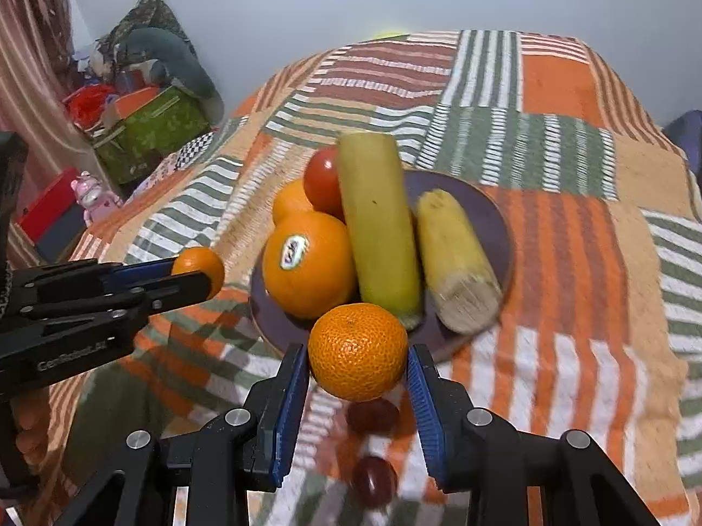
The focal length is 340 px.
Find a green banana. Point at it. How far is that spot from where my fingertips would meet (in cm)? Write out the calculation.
Where the fingertips would meet: at (357, 365), depth ≈ 12.9 cm
Green banana: at (378, 222), depth ≈ 17.6 cm
Forward = object depth − fingertip depth = 17.6 − 12.9 = 4.7 cm
Right of the fingertips ≈ 1.2 cm
Down from the fingertips ≈ -6.3 cm
Distance = √(forward² + right² + down²) = √(4.7² + 1.2² + (-6.3)²) = 8.0 cm
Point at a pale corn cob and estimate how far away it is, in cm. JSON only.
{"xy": [454, 260], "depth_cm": 16.3}
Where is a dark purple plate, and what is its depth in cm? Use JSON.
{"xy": [494, 218], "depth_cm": 22.1}
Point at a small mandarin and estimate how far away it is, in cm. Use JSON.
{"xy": [197, 263], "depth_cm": 18.1}
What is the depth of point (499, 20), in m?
0.841
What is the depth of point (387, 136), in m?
0.171
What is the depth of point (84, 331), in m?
0.096
